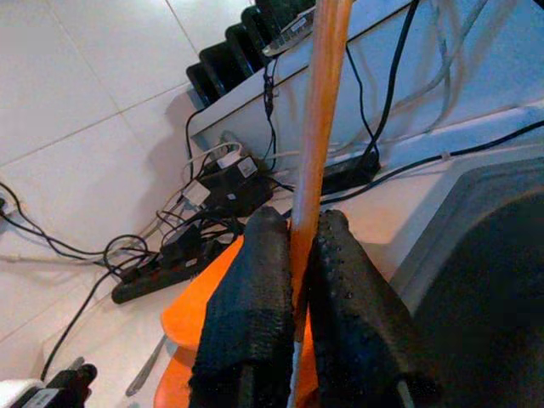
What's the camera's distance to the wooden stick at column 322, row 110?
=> about 8.2 cm
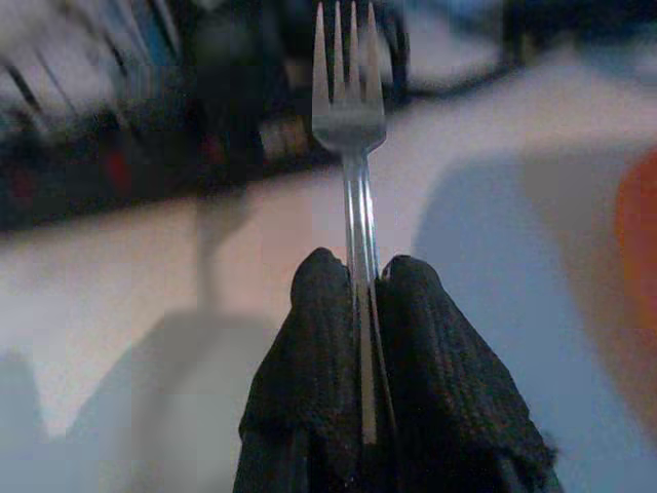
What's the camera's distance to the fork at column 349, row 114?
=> about 12.5 cm
